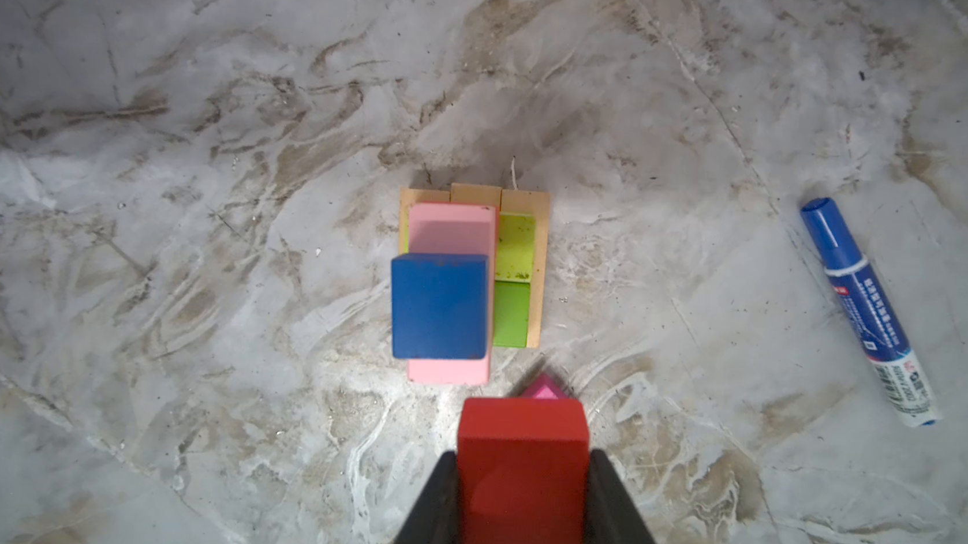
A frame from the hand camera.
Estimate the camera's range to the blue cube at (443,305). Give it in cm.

The blue cube at (443,305) sits about 12.1 cm away.

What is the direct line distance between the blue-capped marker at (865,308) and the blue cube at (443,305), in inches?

I get 8.4 in.

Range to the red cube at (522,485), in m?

Somewhere near 0.086 m.

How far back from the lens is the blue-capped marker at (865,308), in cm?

Roughly 19.9 cm.

